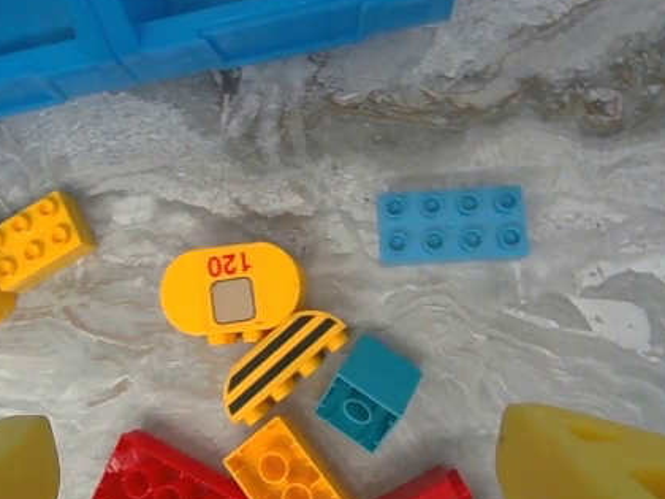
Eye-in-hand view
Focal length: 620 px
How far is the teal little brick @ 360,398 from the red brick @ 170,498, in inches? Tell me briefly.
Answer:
Looks like 3.8 in.
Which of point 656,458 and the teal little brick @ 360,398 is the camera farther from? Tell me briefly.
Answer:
the teal little brick @ 360,398
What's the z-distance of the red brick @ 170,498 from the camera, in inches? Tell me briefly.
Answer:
Close to 10.8 in.
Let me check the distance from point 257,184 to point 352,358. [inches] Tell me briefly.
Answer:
Somewhere around 3.9 in.
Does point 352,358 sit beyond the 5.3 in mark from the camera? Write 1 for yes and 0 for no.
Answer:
1
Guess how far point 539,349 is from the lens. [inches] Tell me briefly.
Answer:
Depth: 11.4 in.
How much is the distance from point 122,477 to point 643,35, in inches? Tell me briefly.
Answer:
Somewhere around 12.5 in.
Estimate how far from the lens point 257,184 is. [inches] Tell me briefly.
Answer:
12.1 in.
